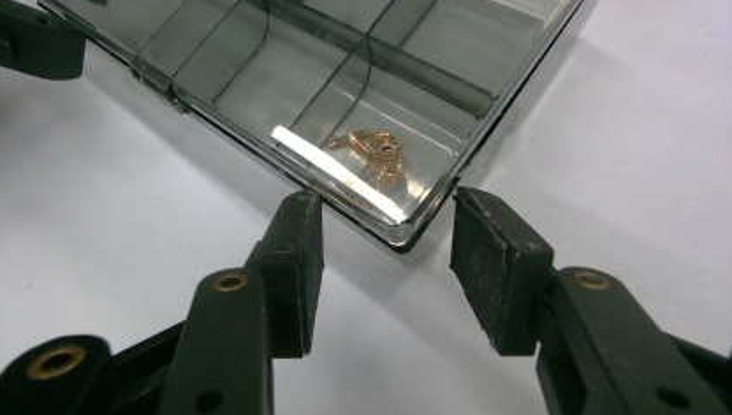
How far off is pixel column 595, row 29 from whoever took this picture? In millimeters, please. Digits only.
152
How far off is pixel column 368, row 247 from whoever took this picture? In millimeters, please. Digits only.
140
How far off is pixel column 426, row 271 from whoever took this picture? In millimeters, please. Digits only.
134
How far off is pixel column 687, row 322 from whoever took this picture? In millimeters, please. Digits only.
116
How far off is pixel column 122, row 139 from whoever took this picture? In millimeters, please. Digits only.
178
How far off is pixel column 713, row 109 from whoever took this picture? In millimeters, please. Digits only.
134
